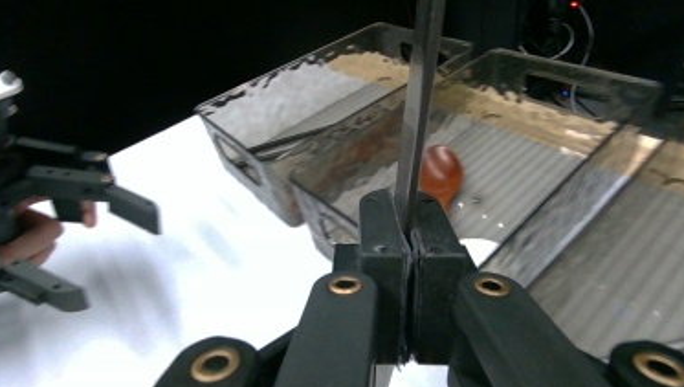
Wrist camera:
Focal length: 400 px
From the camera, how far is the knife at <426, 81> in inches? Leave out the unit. 3.0
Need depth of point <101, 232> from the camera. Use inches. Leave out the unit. 16.3
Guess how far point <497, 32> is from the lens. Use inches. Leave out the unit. 51.4
